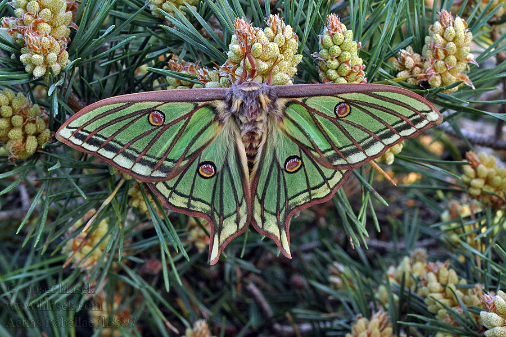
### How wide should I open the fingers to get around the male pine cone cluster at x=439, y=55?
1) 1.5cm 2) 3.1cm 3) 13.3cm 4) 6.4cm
1

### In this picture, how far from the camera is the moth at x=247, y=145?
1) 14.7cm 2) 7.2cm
1

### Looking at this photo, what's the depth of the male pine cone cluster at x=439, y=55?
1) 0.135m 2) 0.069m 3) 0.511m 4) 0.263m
1

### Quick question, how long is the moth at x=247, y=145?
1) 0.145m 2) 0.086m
2

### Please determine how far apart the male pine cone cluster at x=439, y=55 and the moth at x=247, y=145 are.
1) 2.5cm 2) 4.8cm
2

